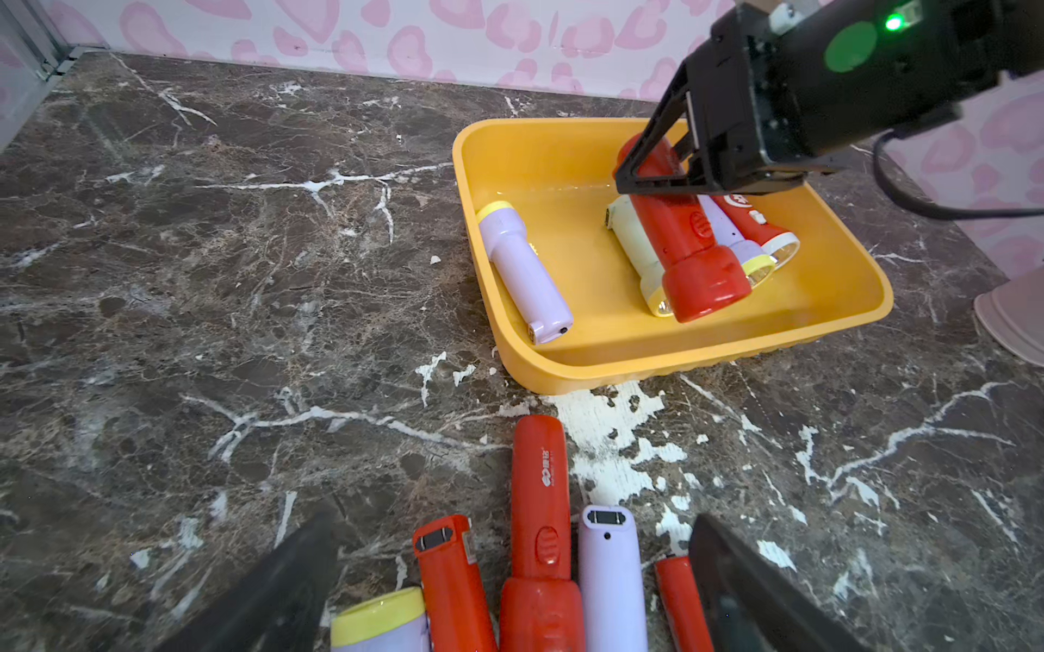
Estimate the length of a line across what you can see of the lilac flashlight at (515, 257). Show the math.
Real size ≈ 12.3 cm
Edge pixels: (488, 204), (556, 338)
Apparent size = √((556 − 488)² + (338 − 204)²) = 150 px
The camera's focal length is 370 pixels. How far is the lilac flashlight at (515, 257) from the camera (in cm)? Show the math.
Depth = focal length × real size / apparent size = 370 × 12.3 / 150 = 30.3 cm
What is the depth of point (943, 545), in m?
0.281
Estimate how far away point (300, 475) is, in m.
0.234
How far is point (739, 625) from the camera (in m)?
0.078
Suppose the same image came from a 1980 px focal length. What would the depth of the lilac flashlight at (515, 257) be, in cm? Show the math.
Depth = focal length × real size / apparent size = 1980 × 12.3 / 150 = 162.4 cm
